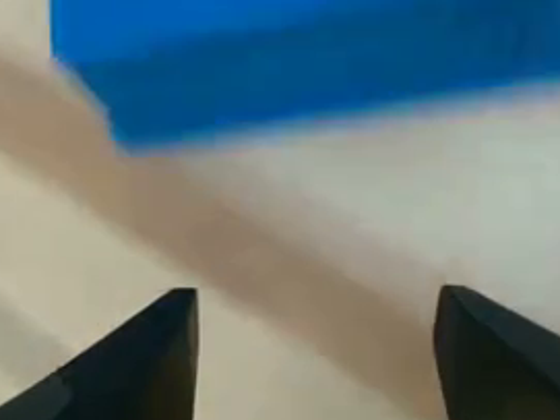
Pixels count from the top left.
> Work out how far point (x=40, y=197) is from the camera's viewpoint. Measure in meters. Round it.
approximately 0.24 meters
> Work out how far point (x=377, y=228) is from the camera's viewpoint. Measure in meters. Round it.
approximately 0.20 meters
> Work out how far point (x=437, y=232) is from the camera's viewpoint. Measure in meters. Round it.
approximately 0.20 meters
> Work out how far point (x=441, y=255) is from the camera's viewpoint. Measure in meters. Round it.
approximately 0.20 meters
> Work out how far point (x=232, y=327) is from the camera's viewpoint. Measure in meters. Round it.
approximately 0.21 meters
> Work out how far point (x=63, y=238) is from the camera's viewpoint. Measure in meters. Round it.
approximately 0.23 meters
